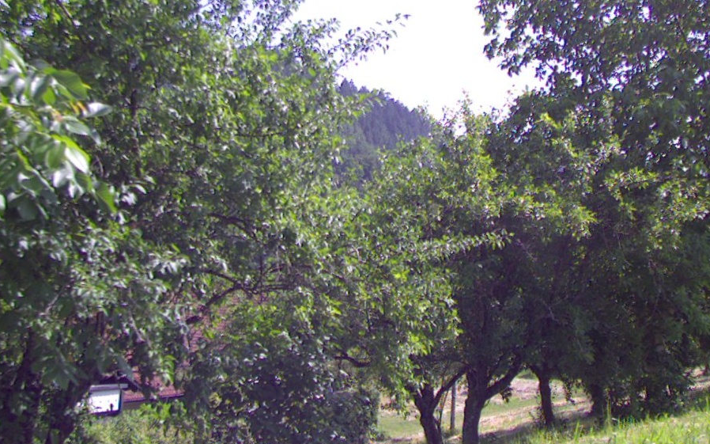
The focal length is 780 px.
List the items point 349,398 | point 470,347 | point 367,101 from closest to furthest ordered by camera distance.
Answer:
point 367,101 < point 470,347 < point 349,398

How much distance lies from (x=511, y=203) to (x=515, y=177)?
0.87 m

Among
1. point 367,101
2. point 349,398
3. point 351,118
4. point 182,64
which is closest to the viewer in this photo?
point 182,64

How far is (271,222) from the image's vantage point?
6.02 m

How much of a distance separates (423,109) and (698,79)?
229 inches

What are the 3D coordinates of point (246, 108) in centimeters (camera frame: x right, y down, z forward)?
(-81, -80, 580)

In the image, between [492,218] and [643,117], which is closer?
[492,218]

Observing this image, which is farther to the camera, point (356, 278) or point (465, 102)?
point (465, 102)

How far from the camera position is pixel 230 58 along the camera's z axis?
4.62 meters

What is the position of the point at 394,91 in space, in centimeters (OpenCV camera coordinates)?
(25, -82, 519)

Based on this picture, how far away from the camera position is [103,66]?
4.47 meters

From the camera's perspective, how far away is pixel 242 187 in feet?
17.2

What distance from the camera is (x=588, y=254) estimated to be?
11.5 meters

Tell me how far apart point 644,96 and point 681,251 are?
2.01 metres

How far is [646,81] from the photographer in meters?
13.0

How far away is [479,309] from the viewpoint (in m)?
10.3

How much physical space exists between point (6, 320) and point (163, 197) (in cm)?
157

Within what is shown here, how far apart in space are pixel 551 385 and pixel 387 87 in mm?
15660

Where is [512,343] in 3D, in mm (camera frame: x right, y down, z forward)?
(2144, 1603, 10837)

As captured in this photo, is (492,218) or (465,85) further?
(465,85)

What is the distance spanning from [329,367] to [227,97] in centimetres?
240

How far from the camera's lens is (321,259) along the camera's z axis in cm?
636

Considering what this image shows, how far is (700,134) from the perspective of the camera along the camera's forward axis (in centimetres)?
1123
